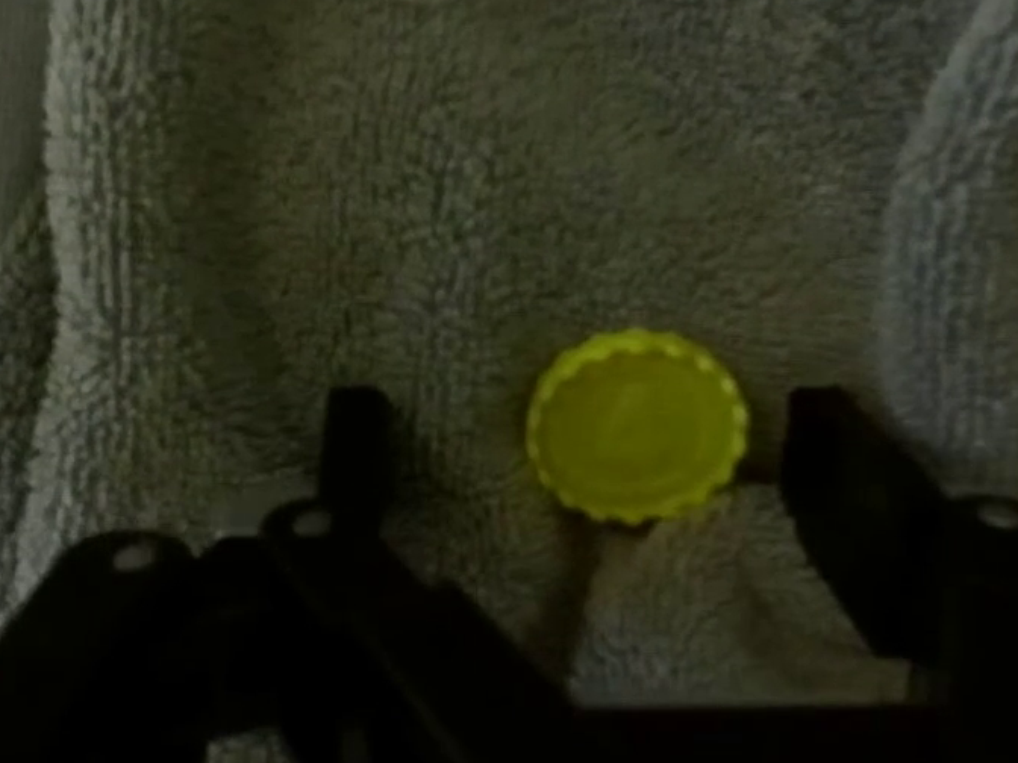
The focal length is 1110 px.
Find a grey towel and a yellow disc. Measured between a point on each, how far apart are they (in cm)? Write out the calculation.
Grey towel: at (873, 112), depth: about 14.4 cm
Yellow disc: at (638, 415), depth: about 15.4 cm
Gap in the image plane: about 4.9 cm
Depth gap = 15.4 - 14.4 = 1.0 cm
Total distance = sqrt(gap in the image plane^2 + depth gap^2) = sqrt(4.9^2 + 1.0^2) = 5.0 cm
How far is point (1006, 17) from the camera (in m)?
0.131
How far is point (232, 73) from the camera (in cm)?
14.8
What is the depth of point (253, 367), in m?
0.156
